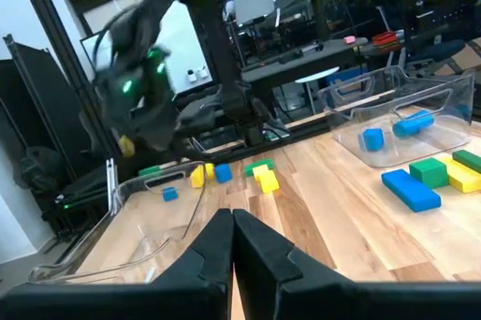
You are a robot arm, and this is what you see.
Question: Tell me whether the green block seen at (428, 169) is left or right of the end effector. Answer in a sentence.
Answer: Horizontally, the green block seen at (428, 169) is offset from the gripper to the right.

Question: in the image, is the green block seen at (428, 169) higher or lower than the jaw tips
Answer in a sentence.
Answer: The green block seen at (428, 169) is higher in the image.

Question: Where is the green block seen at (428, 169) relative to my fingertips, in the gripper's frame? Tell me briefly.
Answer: Shift 27.1 centimeters right, 8.1 centimeters down and 26.5 centimeters forward.

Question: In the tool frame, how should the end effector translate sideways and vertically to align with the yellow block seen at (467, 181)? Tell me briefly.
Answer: It's 29.9 centimeters right and 8.4 centimeters down.

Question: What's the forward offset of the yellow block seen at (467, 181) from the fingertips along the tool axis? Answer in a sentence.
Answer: Only counting the approach direction, the yellow block seen at (467, 181) is forward of the fingertip plane by 23.7 centimeters.

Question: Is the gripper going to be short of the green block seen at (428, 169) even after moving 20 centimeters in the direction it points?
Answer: yes

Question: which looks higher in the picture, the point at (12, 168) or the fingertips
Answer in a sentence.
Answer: The point at (12, 168) is higher in the picture.

